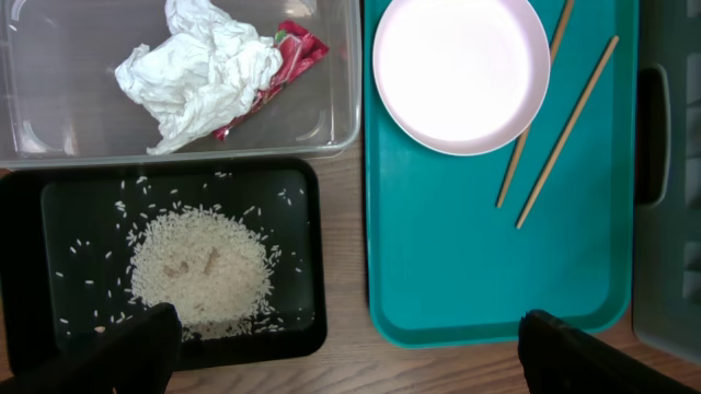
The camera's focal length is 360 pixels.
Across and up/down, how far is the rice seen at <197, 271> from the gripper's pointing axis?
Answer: Left: 152 mm, down: 148 mm.
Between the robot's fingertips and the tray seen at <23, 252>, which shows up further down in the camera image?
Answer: The robot's fingertips.
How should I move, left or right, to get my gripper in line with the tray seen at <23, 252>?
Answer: Left.
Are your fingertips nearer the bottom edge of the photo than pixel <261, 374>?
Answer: No.
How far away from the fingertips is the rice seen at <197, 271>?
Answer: About 300 mm.
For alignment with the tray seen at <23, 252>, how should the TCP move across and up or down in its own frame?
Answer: Left: 294 mm, down: 111 mm.
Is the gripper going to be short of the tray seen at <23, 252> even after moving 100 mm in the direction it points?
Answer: Yes.
